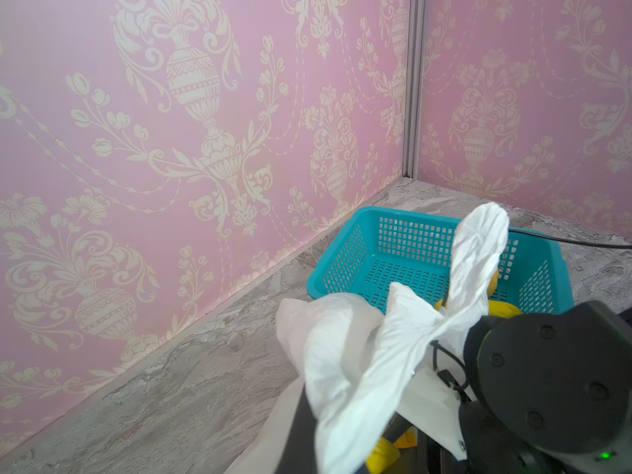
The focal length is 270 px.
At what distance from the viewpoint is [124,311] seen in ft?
1.63

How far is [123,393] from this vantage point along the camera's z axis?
482 mm

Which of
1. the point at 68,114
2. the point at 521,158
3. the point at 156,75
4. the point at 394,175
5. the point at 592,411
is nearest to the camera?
the point at 592,411

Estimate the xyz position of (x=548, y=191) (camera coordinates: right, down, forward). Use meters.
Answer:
(0.612, -0.112, 0.679)

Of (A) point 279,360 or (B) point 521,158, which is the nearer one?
(A) point 279,360

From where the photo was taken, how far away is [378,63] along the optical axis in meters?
0.70

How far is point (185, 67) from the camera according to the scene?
0.43 m

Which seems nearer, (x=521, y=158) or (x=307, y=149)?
(x=307, y=149)

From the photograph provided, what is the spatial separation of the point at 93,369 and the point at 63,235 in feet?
0.81

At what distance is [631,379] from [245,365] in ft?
1.58

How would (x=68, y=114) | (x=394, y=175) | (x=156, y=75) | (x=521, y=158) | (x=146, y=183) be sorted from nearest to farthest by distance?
(x=68, y=114)
(x=156, y=75)
(x=146, y=183)
(x=521, y=158)
(x=394, y=175)

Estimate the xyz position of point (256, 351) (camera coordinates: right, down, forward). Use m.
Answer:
(-0.109, 0.199, 0.498)

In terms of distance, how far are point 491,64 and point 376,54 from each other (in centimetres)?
28.5

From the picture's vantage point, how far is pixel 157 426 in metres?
0.43

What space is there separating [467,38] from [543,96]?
227mm

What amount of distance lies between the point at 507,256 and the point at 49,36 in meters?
0.76

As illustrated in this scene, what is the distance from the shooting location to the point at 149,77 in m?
0.41

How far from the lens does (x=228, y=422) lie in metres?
0.41

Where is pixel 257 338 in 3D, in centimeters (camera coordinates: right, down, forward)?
(-11.3, 18.4, 52.0)

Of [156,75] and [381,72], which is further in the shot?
[381,72]

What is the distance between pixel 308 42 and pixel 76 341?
67.8 cm

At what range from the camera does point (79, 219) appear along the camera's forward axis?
0.41m

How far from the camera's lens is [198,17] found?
1.377ft
